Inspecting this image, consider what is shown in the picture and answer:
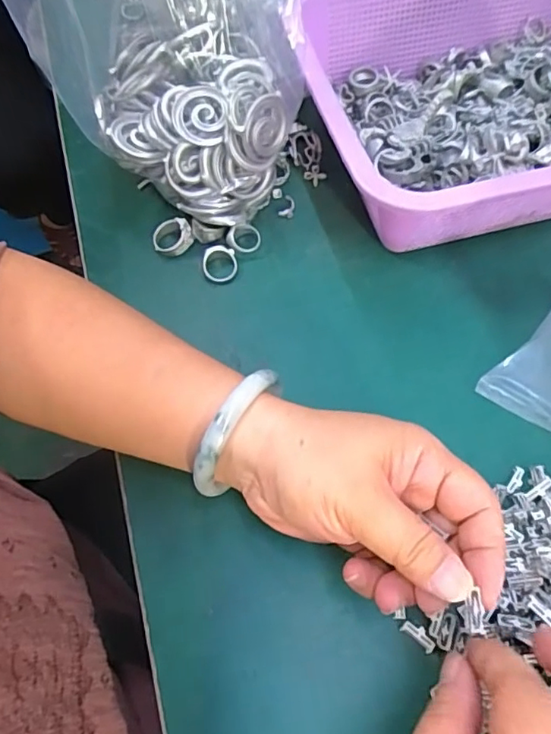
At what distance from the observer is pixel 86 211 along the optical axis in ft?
1.286

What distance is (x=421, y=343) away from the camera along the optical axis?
1.126ft

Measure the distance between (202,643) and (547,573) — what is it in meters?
0.171

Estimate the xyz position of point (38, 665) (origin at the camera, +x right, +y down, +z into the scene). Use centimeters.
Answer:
(-9.3, 11.7, 21.1)

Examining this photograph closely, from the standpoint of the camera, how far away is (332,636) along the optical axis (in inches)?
10.64

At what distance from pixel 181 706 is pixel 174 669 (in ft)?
0.051

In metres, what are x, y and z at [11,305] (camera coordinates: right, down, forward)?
(-0.138, -0.032, 0.277)

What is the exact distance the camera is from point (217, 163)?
34.4 centimetres

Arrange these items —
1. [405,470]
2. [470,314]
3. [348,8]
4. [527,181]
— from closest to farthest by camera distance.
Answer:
[405,470], [527,181], [470,314], [348,8]

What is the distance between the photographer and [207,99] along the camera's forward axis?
1.117 ft

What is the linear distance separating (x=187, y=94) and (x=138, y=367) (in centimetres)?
18.9

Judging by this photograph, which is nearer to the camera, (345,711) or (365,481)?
(365,481)

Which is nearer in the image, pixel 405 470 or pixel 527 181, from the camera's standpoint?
pixel 405 470

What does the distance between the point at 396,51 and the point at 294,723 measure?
1.505 ft

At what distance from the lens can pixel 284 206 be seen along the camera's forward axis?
1.288 feet

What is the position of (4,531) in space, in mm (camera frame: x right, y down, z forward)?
(-118, 71, 232)

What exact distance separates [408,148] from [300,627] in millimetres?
307

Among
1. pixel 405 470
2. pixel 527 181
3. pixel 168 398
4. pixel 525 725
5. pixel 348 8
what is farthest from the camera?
pixel 348 8

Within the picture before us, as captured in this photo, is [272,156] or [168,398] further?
[272,156]

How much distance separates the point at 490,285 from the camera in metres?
0.358

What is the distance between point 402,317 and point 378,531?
17.3 centimetres

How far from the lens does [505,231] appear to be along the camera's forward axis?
1.244 feet

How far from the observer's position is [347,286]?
14.37 inches
